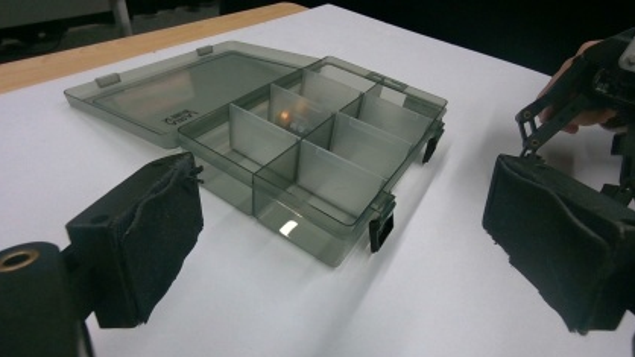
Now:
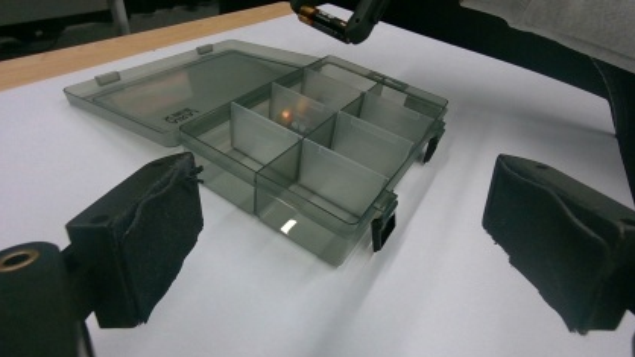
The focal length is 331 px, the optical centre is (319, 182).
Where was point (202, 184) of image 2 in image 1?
[202, 185]
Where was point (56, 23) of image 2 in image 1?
[59, 25]
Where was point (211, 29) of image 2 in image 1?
[212, 30]
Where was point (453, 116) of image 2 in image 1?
[452, 116]
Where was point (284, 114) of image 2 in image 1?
[283, 115]
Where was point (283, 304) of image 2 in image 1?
[281, 305]
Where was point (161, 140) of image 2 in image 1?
[160, 142]
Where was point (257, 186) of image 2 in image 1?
[255, 187]
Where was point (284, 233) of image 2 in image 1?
[283, 234]
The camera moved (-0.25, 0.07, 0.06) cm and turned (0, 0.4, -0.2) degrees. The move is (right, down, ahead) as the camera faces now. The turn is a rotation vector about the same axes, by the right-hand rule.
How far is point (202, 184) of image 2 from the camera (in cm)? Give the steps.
Same point in image 1: (202, 185)
Lens distortion: small
Without the rotation = (202, 185) rotated by (0, -0.4, 0.2) degrees = (199, 185)
Shift in x = 199 - 202 = -3 px, too small to triangulate
Estimated depth ≈ 23.1 cm
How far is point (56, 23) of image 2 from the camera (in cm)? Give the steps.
Same point in image 1: (59, 25)
Lens distortion: small
Without the rotation = (59, 25) rotated by (0, -0.4, 0.2) degrees = (56, 23)
Shift in x = 56 - 56 = 0 px, too small to triangulate
Estimated depth ≈ 168.9 cm
